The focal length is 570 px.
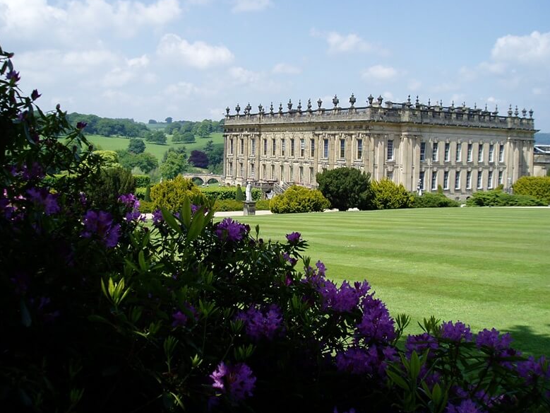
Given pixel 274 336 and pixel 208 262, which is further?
pixel 208 262

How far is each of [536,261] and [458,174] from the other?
2269 inches

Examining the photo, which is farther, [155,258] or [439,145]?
[439,145]

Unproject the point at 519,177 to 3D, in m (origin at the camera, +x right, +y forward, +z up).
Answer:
(31.96, 75.02, 3.84)

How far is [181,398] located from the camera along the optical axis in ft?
8.90

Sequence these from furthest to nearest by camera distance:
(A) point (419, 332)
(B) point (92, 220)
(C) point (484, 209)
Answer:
(C) point (484, 209), (A) point (419, 332), (B) point (92, 220)

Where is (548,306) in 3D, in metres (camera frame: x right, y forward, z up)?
(4.47, 9.42, -1.63)

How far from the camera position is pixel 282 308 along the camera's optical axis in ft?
12.1

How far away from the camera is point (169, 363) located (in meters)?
2.63

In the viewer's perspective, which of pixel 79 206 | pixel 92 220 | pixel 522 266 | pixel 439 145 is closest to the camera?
pixel 92 220

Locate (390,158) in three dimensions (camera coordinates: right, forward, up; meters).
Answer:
(12.84, 63.46, 5.37)

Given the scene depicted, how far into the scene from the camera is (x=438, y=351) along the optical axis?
3.33 metres

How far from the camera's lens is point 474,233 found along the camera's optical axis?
2088cm

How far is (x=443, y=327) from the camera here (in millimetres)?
3405

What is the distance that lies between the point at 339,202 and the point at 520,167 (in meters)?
40.6

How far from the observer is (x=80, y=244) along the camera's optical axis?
2.92 metres

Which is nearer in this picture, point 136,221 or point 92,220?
point 92,220

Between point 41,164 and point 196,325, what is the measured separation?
1.42 metres

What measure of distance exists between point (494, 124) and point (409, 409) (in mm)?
75806

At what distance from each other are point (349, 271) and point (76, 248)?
380 inches

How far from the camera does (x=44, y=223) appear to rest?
274cm

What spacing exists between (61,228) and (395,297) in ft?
24.6

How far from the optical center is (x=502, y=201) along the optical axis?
2025 inches
